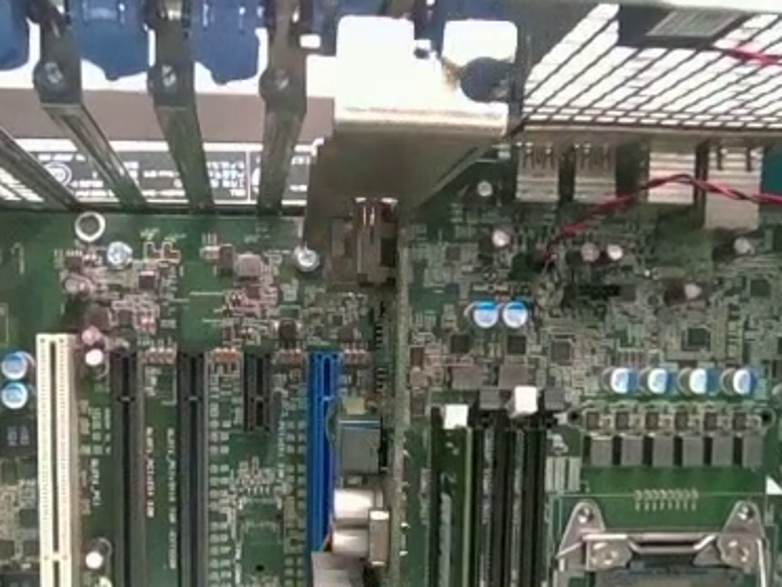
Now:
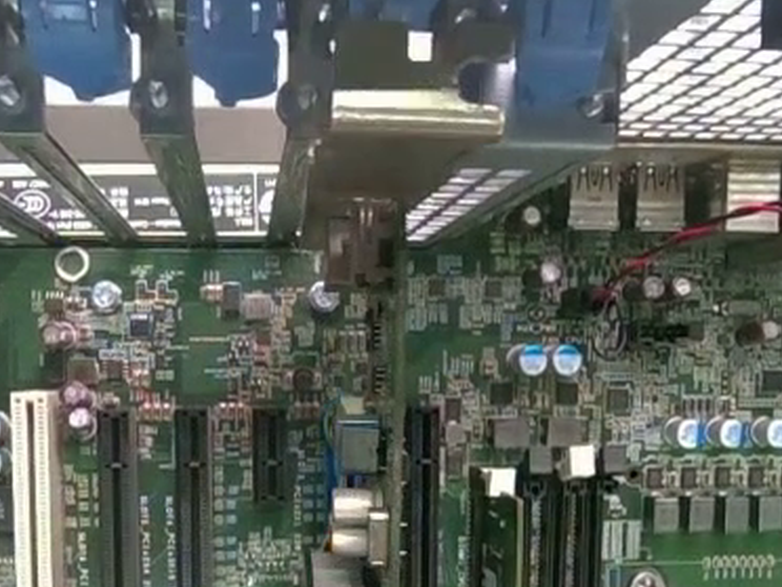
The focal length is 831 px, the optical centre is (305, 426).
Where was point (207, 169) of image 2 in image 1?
[207, 146]
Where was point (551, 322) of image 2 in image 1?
[504, 283]
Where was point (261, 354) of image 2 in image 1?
[251, 307]
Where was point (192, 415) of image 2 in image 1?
[191, 357]
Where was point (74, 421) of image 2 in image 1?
[90, 360]
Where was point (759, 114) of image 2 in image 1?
[665, 102]
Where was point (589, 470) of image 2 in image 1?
[532, 407]
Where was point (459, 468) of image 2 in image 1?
[422, 408]
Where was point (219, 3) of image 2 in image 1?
[215, 7]
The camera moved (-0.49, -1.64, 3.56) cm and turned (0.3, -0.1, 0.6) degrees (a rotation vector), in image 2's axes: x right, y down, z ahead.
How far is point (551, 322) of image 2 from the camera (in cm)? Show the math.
Same point in image 1: (504, 283)
Lens distortion: small
Corrected for the turn = (504, 283) rotated by (-0.3, 0.1, -0.6) degrees = (504, 285)
Shift in x = 504 - 551 = -47 px
Pixels from centre = 504 - 305 = 199 px
Depth = (focal length * move right - pixels from centre * move ahead) / shift = (831 * (-0.49) - 199 * 3.56) / (-47) = (-407.19 - 708.44) / (-47) = -1115.63 / (-47) = 23.7 cm
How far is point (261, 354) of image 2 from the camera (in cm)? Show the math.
Same point in image 1: (251, 307)
Lens distortion: small
Corrected for the turn = (251, 307) rotated by (-0.3, 0.1, -0.6) degrees = (251, 312)
Shift in y = 312 - 354 = -42 px
Pixels from centre = 312 - 426 = -114 px
Depth = (focal length * move down - pixels from centre * move ahead) / shift = (831 * (-1.64) - (-114) * 3.56) / (-42) = (-1362.84 - (-405.84)) / (-42) = -957 / (-42) = 22.8 cm
